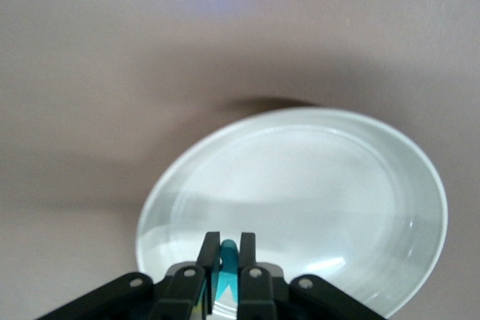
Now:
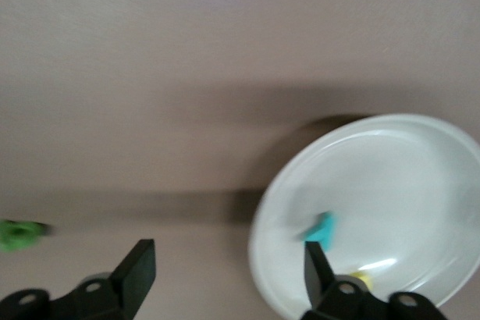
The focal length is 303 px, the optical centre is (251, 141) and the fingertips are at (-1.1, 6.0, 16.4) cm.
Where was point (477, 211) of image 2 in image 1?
[420, 243]
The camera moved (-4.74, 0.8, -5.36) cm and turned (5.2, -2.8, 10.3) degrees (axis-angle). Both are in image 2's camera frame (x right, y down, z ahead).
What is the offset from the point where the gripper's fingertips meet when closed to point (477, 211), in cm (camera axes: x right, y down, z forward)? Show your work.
In image 1: (420, 243)
Lens distortion: small
Corrected for the turn = (420, 243) rotated by (-5.2, 2.8, -10.3) degrees = (465, 242)
Disparity in y = 242 − 211 = 31 px
Pixels from centre = 242 − 141 = 101 px
Depth = (focal length × move down − pixels from centre × move ahead) / disparity = (303 × 0.8 − 101 × (-5.36)) / 31 = (242.4 − (-541.36)) / 31 = 783.76 / 31 = 25.3 cm
Right of the camera ≈ 19.1 cm
Down from the camera ≈ 5.9 cm
Offset = (right, down, depth) − fingertips = (19.1, 5.9, 25.3) − (-1.1, 6.0, 16.4) = (20.2, -0.1, 8.9) cm
Is that point where the fingertips would close? no
